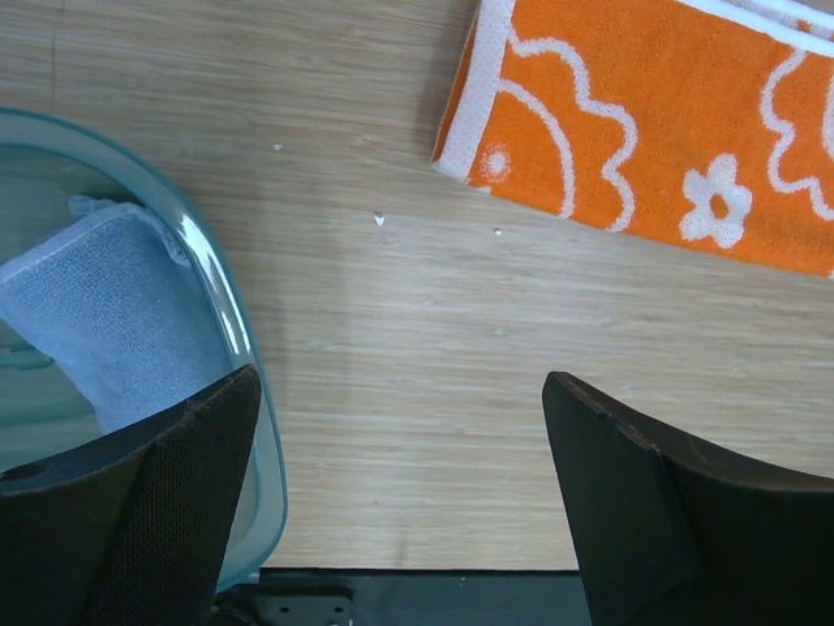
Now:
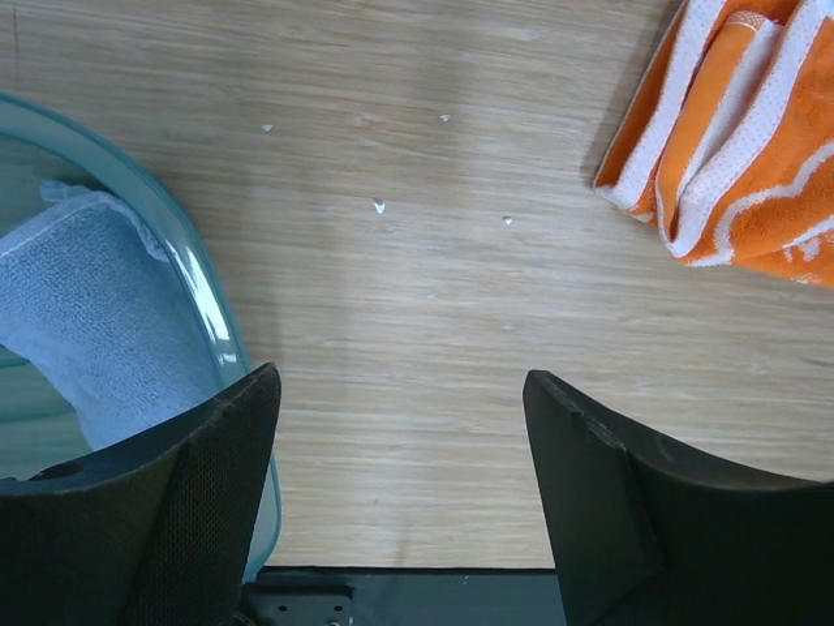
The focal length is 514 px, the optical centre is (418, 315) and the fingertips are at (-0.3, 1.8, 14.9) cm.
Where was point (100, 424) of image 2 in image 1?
[121, 418]
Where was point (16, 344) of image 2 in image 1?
[45, 344]
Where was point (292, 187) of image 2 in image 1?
[300, 201]
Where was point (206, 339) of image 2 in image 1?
[222, 340]
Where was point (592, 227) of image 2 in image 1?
[576, 238]
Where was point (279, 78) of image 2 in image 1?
[289, 103]
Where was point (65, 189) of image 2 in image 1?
[92, 203]
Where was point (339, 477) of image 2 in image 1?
[340, 478]
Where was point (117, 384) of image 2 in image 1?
[140, 378]
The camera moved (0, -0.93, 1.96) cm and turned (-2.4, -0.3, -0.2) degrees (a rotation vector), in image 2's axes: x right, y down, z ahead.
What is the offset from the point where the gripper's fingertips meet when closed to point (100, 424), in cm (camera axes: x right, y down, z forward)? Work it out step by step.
In image 1: (121, 418)
Lens distortion: small
Without the rotation = (121, 418) rotated by (2.4, 0.3, 0.2) degrees = (126, 394)
Parallax in y = 394 - 424 = -30 px
Pixels from centre = 394 - 315 = 79 px
Depth = (focal length * move down - pixels from centre * move ahead) / parallax = (514 * (-0.93) - 79 * 1.96) / (-30) = (-478.02 - 154.84) / (-30) = -632.86 / (-30) = 21.1 cm
Right of the camera = (x - centre x) * depth / focal length = (100 - 418) * 21.1 / 514 = -13.1 cm
Down from the camera = (y - centre y) * depth / focal length = (424 - 315) * 21.1 / 514 = 4.5 cm
From the fingertips = (right, down, depth) - fingertips = (-13.1, 4.5, 21.1) - (-0.3, 1.8, 14.9) = (-12.8, 2.7, 6.2) cm
Between the fingers? no
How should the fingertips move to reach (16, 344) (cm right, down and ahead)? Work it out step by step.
In image 1: (45, 344)
Lens distortion: small
Without the rotation = (45, 344) rotated by (2.4, 0.3, 0.2) degrees = (50, 321)
Parallax in x = 50 - 16 = 34 px
Pixels from centre = 50 - 418 = -368 px
Depth = (focal length * move right - pixels from centre * move ahead) / parallax = (514 * 0 - (-368) * 1.96) / 34 = (0 - (-721.28)) / 34 = 721.28 / 34 = 21.2 cm
Right of the camera: about -16.9 cm
Down from the camera: about 1.2 cm
From the fingertips = (right, down, depth) - fingertips = (-16.9, 1.2, 21.2) - (-0.3, 1.8, 14.9) = (-16.6, -0.6, 6.3) cm
Between the fingers? no
